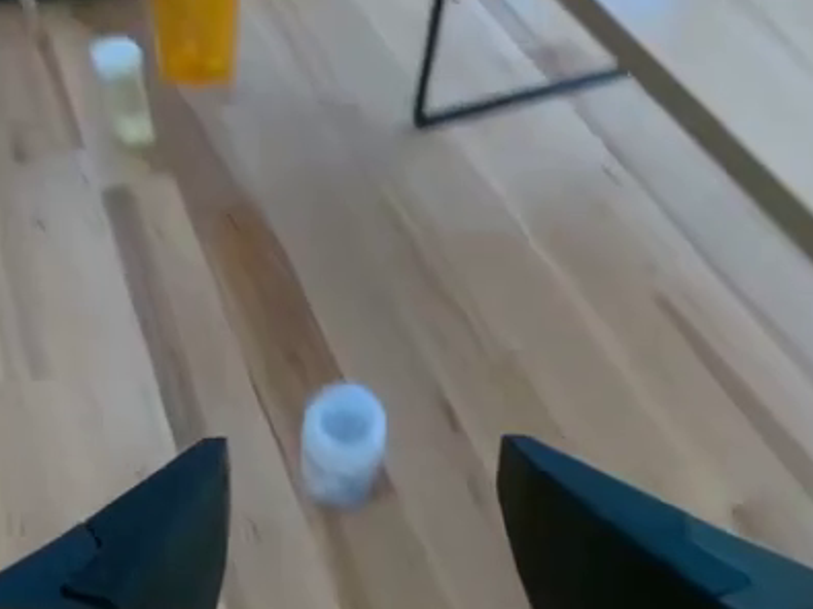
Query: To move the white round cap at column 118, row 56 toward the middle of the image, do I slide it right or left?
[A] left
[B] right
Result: [B]
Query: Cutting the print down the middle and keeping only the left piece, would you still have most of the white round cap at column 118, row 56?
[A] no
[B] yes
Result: [B]
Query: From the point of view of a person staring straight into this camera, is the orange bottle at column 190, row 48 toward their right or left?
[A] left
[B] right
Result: [B]
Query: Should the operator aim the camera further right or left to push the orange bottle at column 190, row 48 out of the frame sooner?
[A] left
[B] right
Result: [B]
